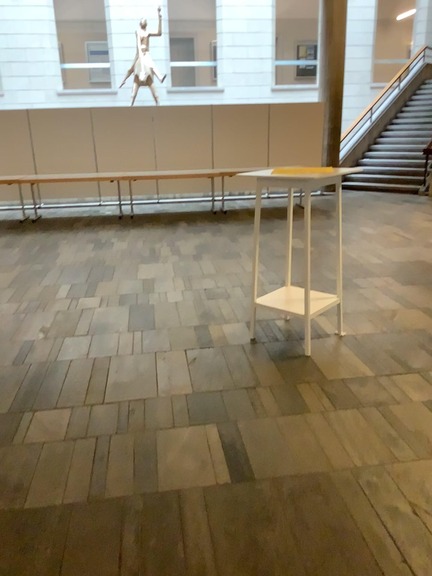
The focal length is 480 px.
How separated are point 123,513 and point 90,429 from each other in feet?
2.09

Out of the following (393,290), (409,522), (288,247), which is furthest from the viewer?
(393,290)

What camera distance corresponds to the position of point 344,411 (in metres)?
2.57

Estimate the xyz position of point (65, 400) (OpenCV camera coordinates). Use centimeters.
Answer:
(-87, 66, 275)

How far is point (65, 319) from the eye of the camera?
13.0ft

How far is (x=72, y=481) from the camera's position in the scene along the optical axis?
83.0 inches

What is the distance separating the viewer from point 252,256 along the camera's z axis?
3.34 metres

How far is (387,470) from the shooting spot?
2.13 meters

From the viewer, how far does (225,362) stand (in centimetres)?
315

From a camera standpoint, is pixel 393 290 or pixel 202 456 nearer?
pixel 202 456

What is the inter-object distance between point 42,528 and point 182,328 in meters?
1.98

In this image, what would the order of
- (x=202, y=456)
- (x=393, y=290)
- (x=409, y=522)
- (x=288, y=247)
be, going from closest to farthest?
(x=409, y=522), (x=202, y=456), (x=288, y=247), (x=393, y=290)

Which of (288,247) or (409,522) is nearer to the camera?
(409,522)

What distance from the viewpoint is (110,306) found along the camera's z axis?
4.22m

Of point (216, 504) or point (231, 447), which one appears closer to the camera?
point (216, 504)

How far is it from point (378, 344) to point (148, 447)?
6.02 ft

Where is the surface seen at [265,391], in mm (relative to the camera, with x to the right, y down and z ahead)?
(284, 615, 2793)

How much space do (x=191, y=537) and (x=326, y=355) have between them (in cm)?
172

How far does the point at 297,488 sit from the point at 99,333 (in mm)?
2118

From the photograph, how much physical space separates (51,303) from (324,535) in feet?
10.7

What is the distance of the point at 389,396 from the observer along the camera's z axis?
2.71 meters

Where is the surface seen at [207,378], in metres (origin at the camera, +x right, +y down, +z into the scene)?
(-0.06, 0.57, 2.96)

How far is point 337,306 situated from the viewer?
4008 mm
